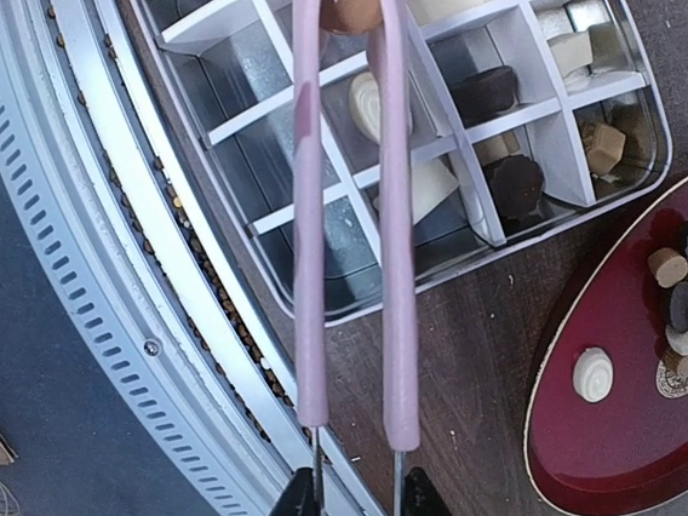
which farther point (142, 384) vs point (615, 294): Point (142, 384).
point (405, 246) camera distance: 0.087 m.
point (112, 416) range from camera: 0.257 m.
